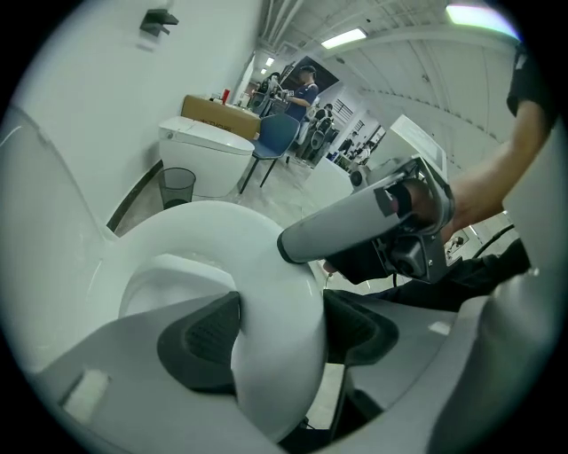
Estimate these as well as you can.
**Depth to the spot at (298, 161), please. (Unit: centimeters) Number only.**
322.1

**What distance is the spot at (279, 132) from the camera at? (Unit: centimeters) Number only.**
121.6

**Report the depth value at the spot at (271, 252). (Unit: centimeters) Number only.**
8.7

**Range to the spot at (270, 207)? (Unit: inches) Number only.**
53.5

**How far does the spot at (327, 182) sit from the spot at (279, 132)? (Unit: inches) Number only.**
40.5

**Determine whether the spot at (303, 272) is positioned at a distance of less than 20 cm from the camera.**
yes

